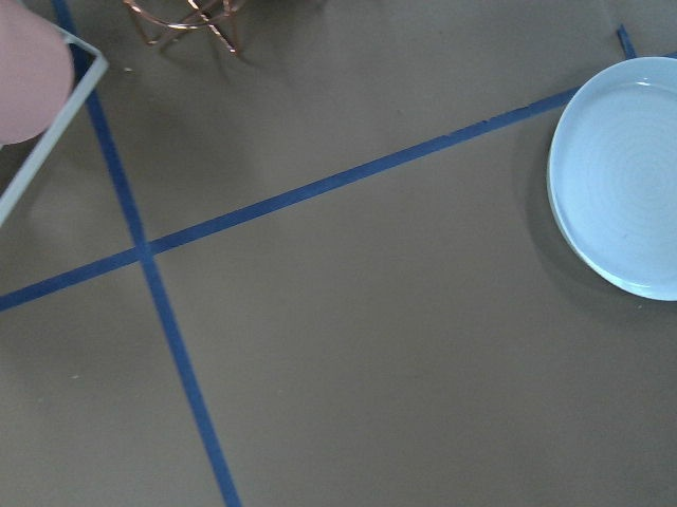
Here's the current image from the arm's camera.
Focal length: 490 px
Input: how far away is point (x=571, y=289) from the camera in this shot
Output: About 0.373 m
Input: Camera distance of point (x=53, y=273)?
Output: About 0.333 m
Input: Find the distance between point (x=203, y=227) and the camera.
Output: About 0.346 m
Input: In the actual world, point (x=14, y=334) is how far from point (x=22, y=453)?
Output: About 0.079 m
